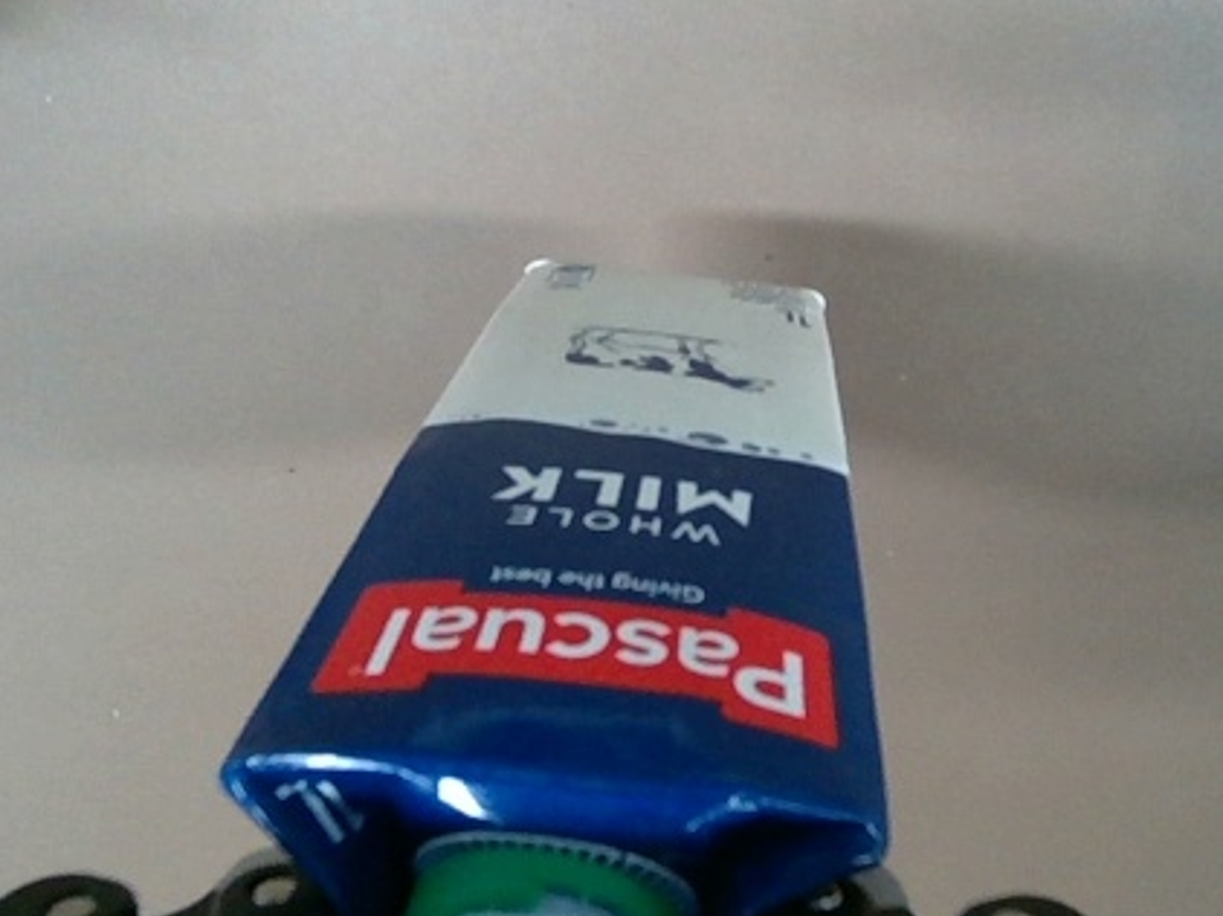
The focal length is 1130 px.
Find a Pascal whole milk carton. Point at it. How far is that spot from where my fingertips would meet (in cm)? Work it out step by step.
Where the fingertips would meet: pixel (587, 840), depth ~ 16.4 cm
Pascal whole milk carton: pixel (563, 734), depth ~ 11.5 cm
Forward = object depth - fingertip depth = 11.5 - 16.4 = -4.9 cm
Right of the fingertips ~ 0.1 cm
Down from the fingertips ~ -2.9 cm
Straight-line distance = sqrt(forward**2 + right**2 + down**2) = sqrt((-4.9)**2 + 0.1**2 + (-2.9)**2) = 5.7 cm
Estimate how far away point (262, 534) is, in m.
0.461
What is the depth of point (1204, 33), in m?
0.365
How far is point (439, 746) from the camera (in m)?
0.113
